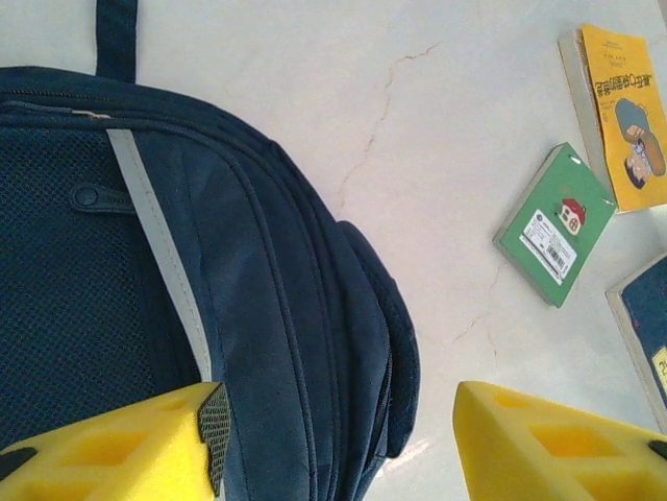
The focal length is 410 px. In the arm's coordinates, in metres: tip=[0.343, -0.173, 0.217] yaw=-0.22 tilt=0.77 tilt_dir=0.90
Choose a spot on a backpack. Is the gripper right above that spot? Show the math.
Backpack: pixel (174, 256)
Going straight down, the gripper lands at: (255, 368)
Gap right in the image: about -0.038 m
Gap up in the image: about 0.048 m
Image right, in the arm's axes = (cos(yaw), sin(yaw)) = (cos(-0.22), sin(-0.22)) = (0.976, -0.218)
Image up, in the arm's axes = (-sin(yaw), cos(yaw)) = (0.218, 0.976)
Move = gap right * image right + gap up * image up = -0.038 * (0.976, -0.218) + 0.048 * (0.218, 0.976) = (-0.027, 0.055) m
New position = tip + move = (0.343, -0.173) + (-0.027, 0.055) = (0.316, -0.118) m
Distance to move = sqrt((-0.027)^2 + 0.055^2) = 0.061 m
Lined up (within 0.02 m)? 0.061 >= 0.02, so no
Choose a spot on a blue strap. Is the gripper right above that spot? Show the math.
Blue strap: pixel (119, 56)
Going straight down, the gripper lands at: (255, 368)
Gap right in the image: about -0.082 m
Gap up in the image: about 0.198 m
Image right, in the arm's axes = (cos(yaw), sin(yaw)) = (cos(-0.22), sin(-0.22)) = (0.976, -0.218)
Image up, in the arm's axes = (-sin(yaw), cos(yaw)) = (0.218, 0.976)
Move = gap right * image right + gap up * image up = -0.082 * (0.976, -0.218) + 0.198 * (0.218, 0.976) = (-0.037, 0.211) m
New position = tip + move = (0.343, -0.173) + (-0.037, 0.211) = (0.306, 0.038) m
Distance to move = sqrt((-0.037)^2 + 0.211^2) = 0.214 m
Lined up (within 0.02 m)? 0.214 >= 0.02, so no
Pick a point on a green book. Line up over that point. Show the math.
Green book: pixel (549, 234)
Going straight down, the gripper lands at: (255, 368)
Gap right in the image: about 0.292 m
Gap up in the image: about 0.106 m
Image right, in the arm's axes = (cos(yaw), sin(yaw)) = (cos(-0.22), sin(-0.22)) = (0.976, -0.218)
Image up, in the arm's axes = (-sin(yaw), cos(yaw)) = (0.218, 0.976)
Move = gap right * image right + gap up * image up = 0.292 * (0.976, -0.218) + 0.106 * (0.218, 0.976) = (0.308, 0.040) m
New position = tip + move = (0.343, -0.173) + (0.308, 0.040) = (0.651, -0.133) m
Distance to move = sqrt(0.308^2 + 0.040^2) = 0.311 m
Lined up before moving (within 0.02 m)? 0.311 >= 0.02, so no
